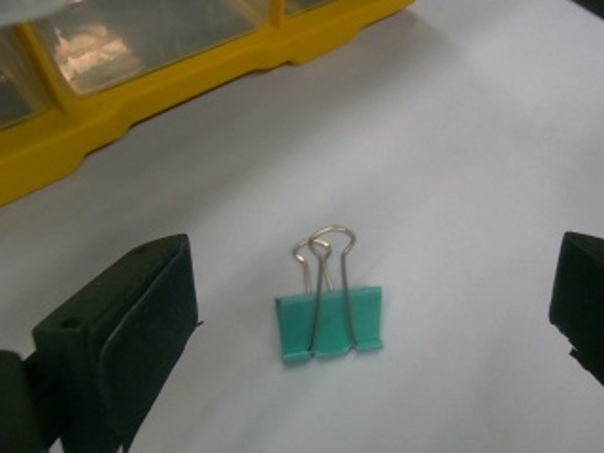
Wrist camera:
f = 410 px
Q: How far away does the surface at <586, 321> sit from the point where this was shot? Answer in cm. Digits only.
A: 7.8
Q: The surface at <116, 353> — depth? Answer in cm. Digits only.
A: 6.6
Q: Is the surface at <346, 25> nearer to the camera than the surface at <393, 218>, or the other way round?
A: surface at <393, 218>
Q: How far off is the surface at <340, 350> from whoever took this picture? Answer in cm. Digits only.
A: 16.6
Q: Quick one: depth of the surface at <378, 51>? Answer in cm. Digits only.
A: 27.8
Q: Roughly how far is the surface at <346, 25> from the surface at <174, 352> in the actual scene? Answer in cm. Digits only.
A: 24.1
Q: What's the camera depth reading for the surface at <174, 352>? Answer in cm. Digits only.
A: 8.4
